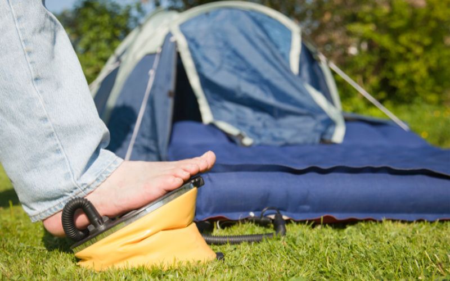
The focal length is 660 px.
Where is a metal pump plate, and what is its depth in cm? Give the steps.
Pixel: (135, 214)
Endpoints: (72, 249), (202, 179)
Size in the image = √((202 − 72)² + (249 − 179)²) = 148 px
Actual size ≈ 20.0 cm
Distance = focal length × actual size ÷ size in the image = 660 × 20.0 ÷ 148 = 89.2 cm
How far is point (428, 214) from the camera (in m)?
1.17
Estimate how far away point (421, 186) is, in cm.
117.1
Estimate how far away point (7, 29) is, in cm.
87.3
